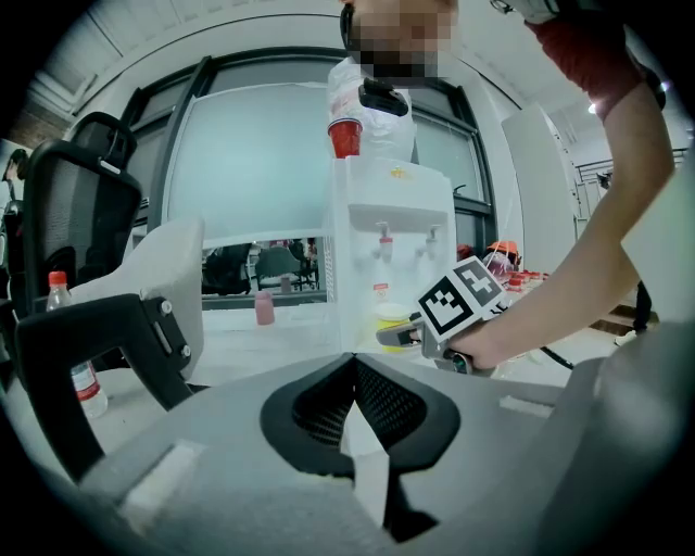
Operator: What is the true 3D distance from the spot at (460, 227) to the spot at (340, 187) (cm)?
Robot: 169.8 centimetres
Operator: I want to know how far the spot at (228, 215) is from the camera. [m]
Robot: 0.829 metres
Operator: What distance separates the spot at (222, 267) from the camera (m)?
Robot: 0.900 metres
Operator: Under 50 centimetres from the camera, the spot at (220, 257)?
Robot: no
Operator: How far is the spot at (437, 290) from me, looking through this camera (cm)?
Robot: 18.2 centimetres
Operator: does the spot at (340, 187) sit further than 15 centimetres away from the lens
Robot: yes
